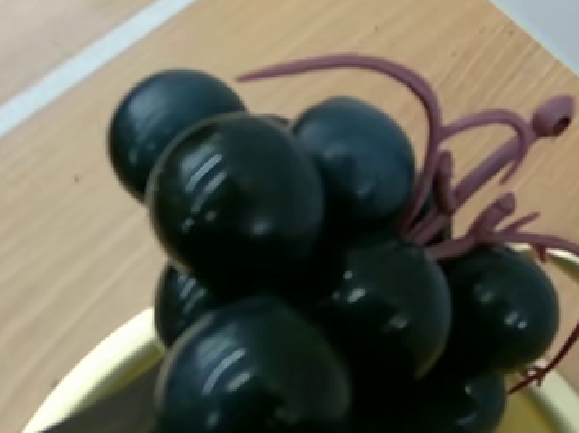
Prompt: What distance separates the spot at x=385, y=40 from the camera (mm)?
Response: Depth: 274 mm.

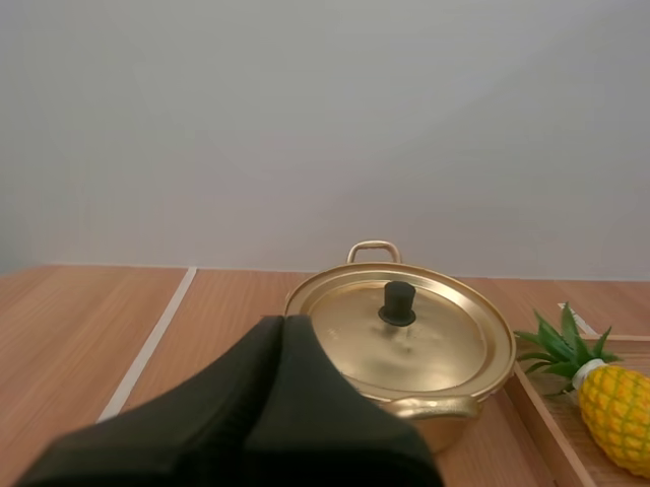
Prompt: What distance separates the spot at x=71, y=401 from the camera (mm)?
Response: Depth: 299 mm.

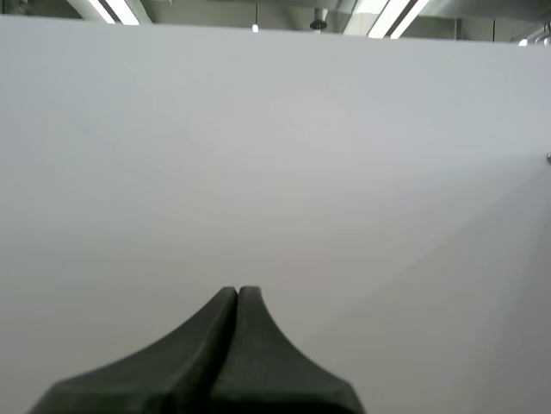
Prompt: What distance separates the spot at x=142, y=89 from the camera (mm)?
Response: Depth: 418 mm.

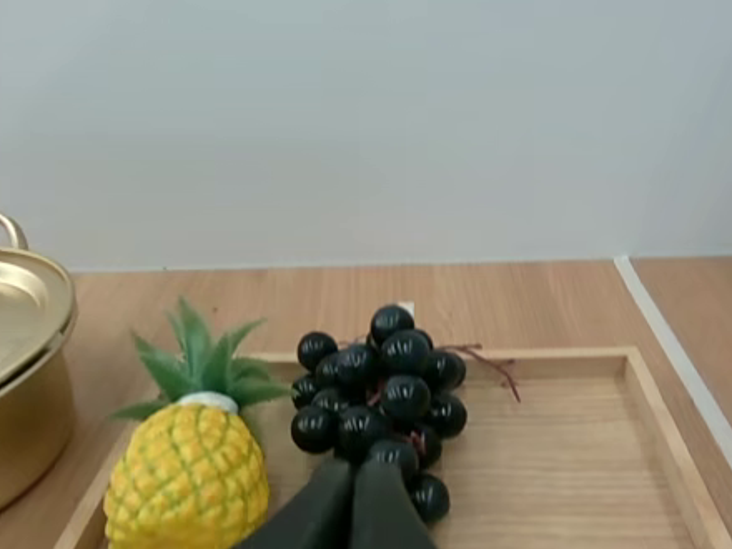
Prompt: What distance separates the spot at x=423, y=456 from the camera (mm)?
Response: Depth: 290 mm.

